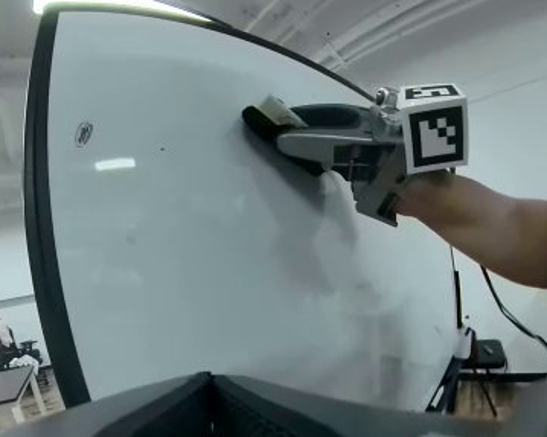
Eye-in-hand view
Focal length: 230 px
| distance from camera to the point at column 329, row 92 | 460 millimetres |
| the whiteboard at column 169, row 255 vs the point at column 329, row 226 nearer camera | the whiteboard at column 169, row 255 |
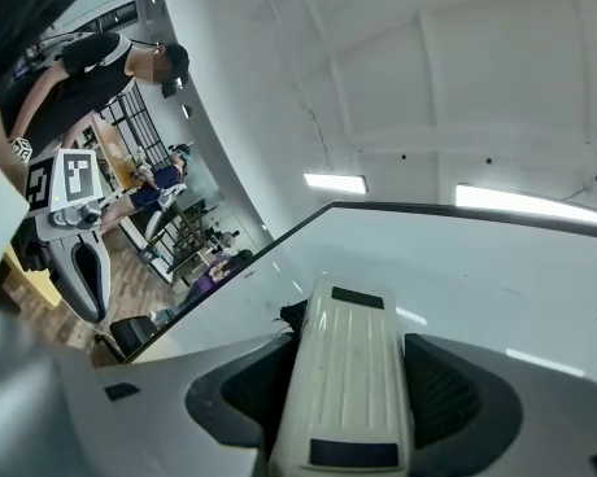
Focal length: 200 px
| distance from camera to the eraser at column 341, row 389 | 66 millimetres |
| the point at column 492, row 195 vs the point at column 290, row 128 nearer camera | the point at column 492, row 195 |
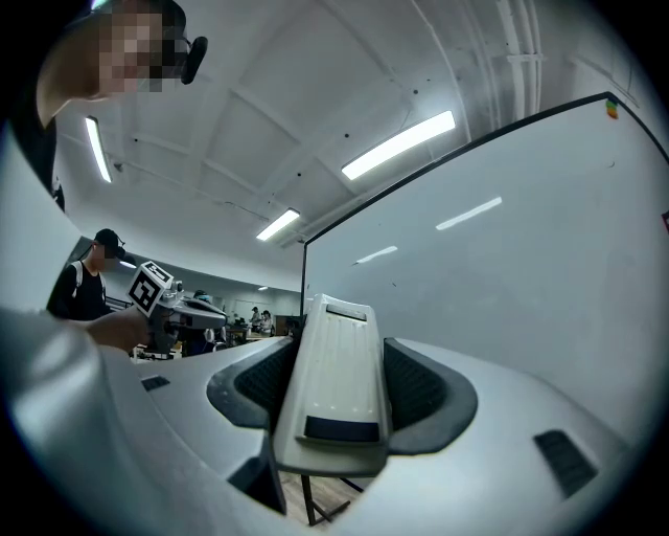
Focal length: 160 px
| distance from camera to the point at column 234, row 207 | 3401 millimetres |
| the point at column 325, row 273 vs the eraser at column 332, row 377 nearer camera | the eraser at column 332, row 377 |
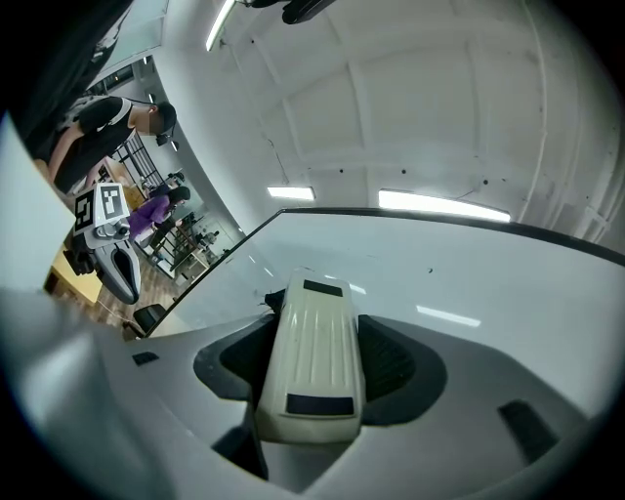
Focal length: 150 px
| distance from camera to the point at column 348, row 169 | 2426 millimetres |
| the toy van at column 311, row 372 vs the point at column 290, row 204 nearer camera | the toy van at column 311, row 372 |
